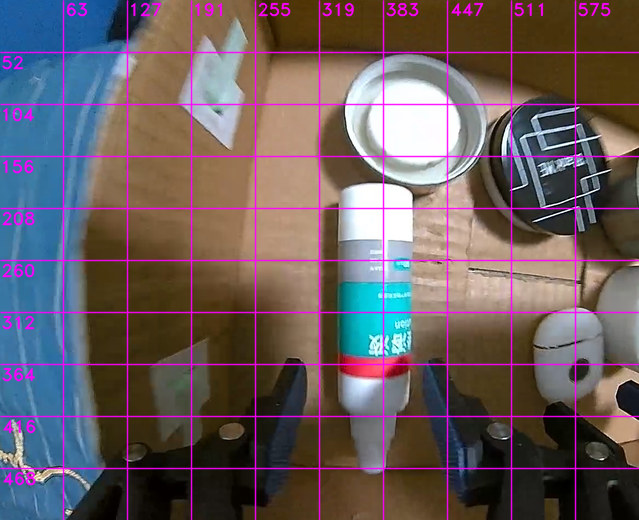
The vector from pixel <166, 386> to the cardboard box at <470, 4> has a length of 8.5 inches.
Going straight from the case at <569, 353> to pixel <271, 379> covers 6.1 inches.
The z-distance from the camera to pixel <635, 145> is 5.8 inches.
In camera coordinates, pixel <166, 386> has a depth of 4.3 inches.
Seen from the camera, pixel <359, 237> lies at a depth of 5.0 inches.
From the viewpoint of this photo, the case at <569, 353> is 5.2 inches away.
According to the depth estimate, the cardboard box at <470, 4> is 4.6 inches from the camera.
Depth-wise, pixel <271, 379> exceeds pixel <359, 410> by 1.6 inches.
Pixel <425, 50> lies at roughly 6.4 inches from the camera.
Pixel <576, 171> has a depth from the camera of 5.1 inches.
